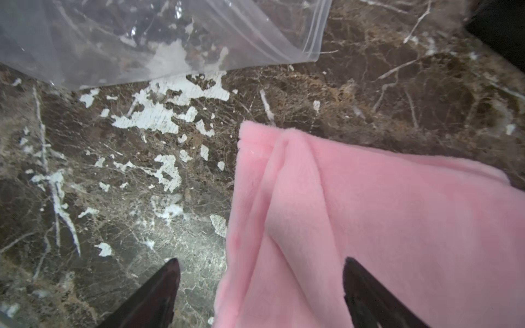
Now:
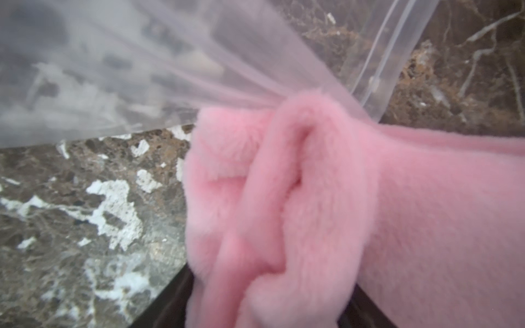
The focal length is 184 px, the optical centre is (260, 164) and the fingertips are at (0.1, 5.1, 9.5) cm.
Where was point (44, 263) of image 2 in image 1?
[131, 196]
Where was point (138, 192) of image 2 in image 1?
[180, 161]
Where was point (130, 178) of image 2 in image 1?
[176, 154]
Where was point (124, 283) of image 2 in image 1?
[170, 209]
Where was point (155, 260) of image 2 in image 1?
[187, 199]
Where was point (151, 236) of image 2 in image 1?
[185, 185]
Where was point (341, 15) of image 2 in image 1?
[297, 65]
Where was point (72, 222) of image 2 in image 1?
[146, 176]
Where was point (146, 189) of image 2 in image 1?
[184, 160]
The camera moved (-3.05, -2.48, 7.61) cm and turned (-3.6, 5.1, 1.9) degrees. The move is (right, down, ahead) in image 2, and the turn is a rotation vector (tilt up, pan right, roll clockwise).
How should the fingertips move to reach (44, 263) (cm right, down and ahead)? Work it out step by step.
In image 1: (131, 196)
Lens distortion: small
With the camera's turn undone = (131, 196) rotated by (3.6, -5.1, -1.9) degrees = (107, 191)
Shift in y = 191 - 263 = -72 px
Pixels from centre = 191 - 164 = 27 px
Depth = (focal length × move down - pixels from centre × move ahead) / shift = (184 × (-2.48) - 27 × 7.61) / (-72) = (-456.32 - 205.47) / (-72) = -661.79 / (-72) = 9.2 cm
Right of the camera ≈ -10.8 cm
Down from the camera ≈ 4.6 cm
Offset = (right, down, depth) - fingertips = (-10.8, 4.6, 9.2) - (0.1, 5.1, 9.5) = (-10.9, -0.5, -0.3) cm
Would closing now pinch that exact spot? no
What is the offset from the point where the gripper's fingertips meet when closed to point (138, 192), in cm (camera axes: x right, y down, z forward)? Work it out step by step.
In image 1: (180, 161)
Lens distortion: small
With the camera's turn undone = (180, 161) rotated by (3.6, -5.1, -1.9) degrees = (159, 152)
Shift in y = 152 - 192 = -40 px
Pixels from centre = 152 - 164 = -12 px
Depth = (focal length × move down - pixels from centre × move ahead) / shift = (184 × (-2.48) - (-12) × 7.61) / (-40) = (-456.32 - (-91.32)) / (-40) = -365 / (-40) = 9.1 cm
Right of the camera = (x - centre x) × depth / focal length = (138 - 260) × 9.1 / 184 = -6.0 cm
Down from the camera = (y - centre y) × depth / focal length = (192 - 164) × 9.1 / 184 = 1.4 cm
Offset = (right, down, depth) - fingertips = (-6.0, 1.4, 9.1) - (0.1, 5.1, 9.5) = (-6.1, -3.7, -0.4) cm
Would closing now pinch that exact spot? no
